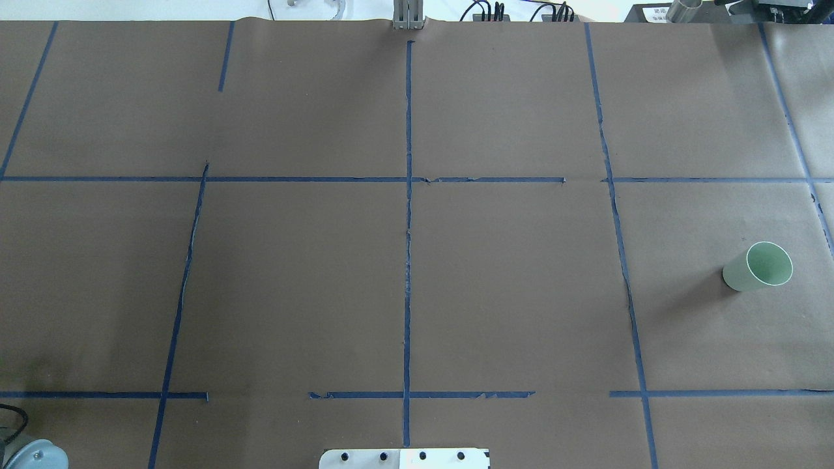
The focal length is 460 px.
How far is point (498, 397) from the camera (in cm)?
75.7
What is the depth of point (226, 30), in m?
1.023
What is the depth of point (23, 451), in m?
0.553
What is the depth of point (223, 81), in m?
0.974
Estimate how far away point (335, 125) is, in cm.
93.9
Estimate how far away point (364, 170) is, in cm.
90.3
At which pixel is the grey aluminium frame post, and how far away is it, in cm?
(407, 14), 99.4 cm
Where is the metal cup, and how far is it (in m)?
(681, 11), 1.076 m
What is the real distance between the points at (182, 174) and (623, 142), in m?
0.888
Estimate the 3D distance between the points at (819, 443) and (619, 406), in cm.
32.0
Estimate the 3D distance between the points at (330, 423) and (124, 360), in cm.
36.5
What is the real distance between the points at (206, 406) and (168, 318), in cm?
17.0
